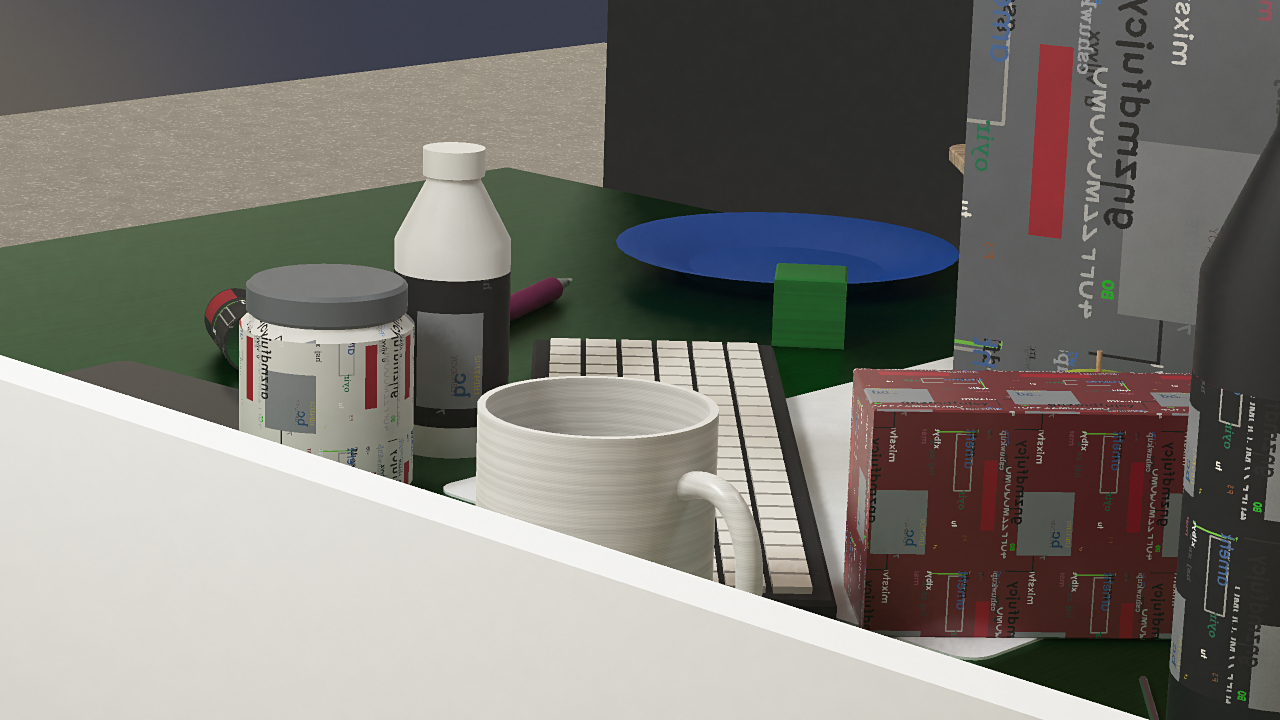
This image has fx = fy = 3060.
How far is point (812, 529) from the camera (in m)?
1.331
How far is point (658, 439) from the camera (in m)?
1.110
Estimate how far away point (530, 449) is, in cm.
111.1
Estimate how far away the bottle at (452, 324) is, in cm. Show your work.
True size ≈ 15.1 cm
Opposite edges: (452, 142), (452, 457)
Apparent size = 457 - 142 = 315 px
Depth = focal length × true size / apparent size = 3060 × 15.1 / 315 = 146.7 cm
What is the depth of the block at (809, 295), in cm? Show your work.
True size ≈ 4.8 cm
Opposite edges: (807, 348), (811, 264)
Apparent size = √((811 - 807)² + (348 - 264)²) = 84 px
Depth = focal length × true size / apparent size = 3060 × 4.8 / 84 = 174.9 cm
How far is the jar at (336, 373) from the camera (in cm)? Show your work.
True size ≈ 7.8 cm
Opposite edges: (239, 372), (413, 374)
Apparent size = √((413 - 239)² + (374 - 372)²) = 174 px
Depth = focal length × true size / apparent size = 3060 × 7.8 / 174 = 137.2 cm
